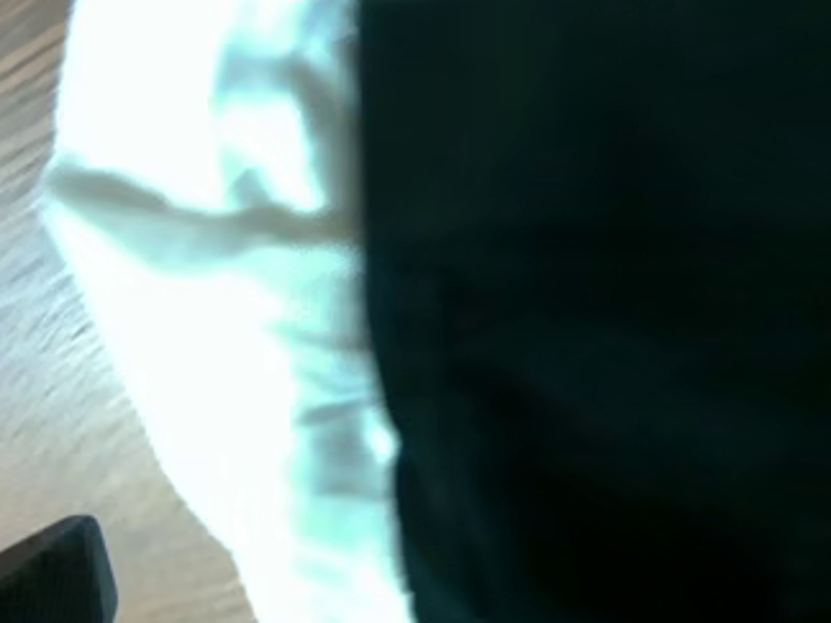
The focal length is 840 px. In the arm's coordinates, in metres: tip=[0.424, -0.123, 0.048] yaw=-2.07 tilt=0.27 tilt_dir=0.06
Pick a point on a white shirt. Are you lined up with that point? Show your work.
White shirt: at (229, 132)
Going straight down, the gripper lands at: (556, 454)
Gap right in the image: about -0.056 m
Gap up in the image: about 0.046 m
Image right, in the arm's axes = (cos(yaw), sin(yaw)) = (cos(-2.07), sin(-2.07)) = (-0.479, -0.878)
Image up, in the arm's axes = (-sin(yaw), cos(yaw)) = (0.878, -0.479)
Move = gap right * image right + gap up * image up = -0.056 * (-0.479, -0.878) + 0.046 * (0.878, -0.479) = (0.067, 0.027) m
Target = tip + move = (0.424, -0.123) + (0.067, 0.027) = (0.491, -0.096) m
Length of the move = sqrt(0.067^2 + 0.027^2) = 0.072 m
Lined up (within 0.02 m)? 0.072 >= 0.02, so no
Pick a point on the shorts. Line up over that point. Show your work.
Shorts: at (819, 311)
Going straight down, the gripper lands at: (556, 454)
Gap right in the image: about 0.035 m
Gap up in the image: about 0.023 m
Image right, in the arm's axes = (cos(yaw), sin(yaw)) = (cos(-2.07), sin(-2.07)) = (-0.479, -0.878)
Image up, in the arm's axes = (-sin(yaw), cos(yaw)) = (0.878, -0.479)
Move = gap right * image right + gap up * image up = 0.035 * (-0.479, -0.878) + 0.023 * (0.878, -0.479) = (0.003, -0.042) m
Target = tip + move = (0.424, -0.123) + (0.003, -0.042) = (0.427, -0.165) m
Length of the move = sqrt(0.003^2 + (-0.042)^2) = 0.042 m
Lined up before moving (within 0.02 m)? 0.042 >= 0.02, so no
